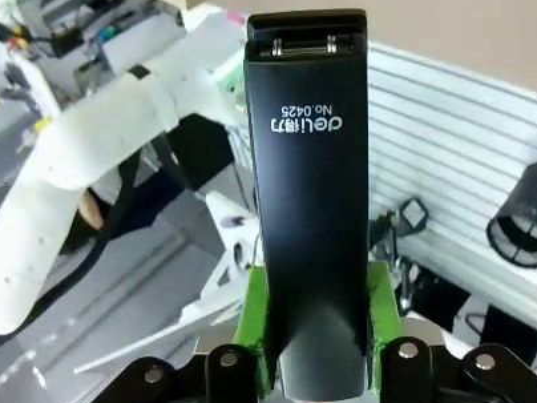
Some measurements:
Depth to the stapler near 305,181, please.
11 centimeters

